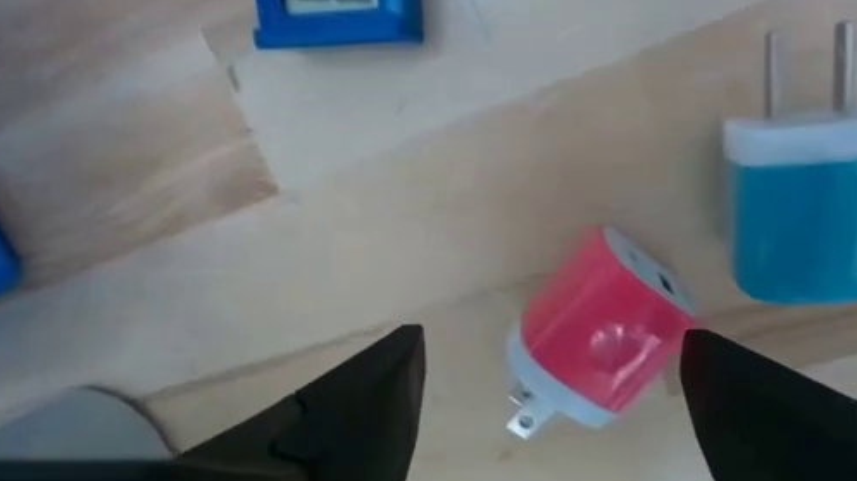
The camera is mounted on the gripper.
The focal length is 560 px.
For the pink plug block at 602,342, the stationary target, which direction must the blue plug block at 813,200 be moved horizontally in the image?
left
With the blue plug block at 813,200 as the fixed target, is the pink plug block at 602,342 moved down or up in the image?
up
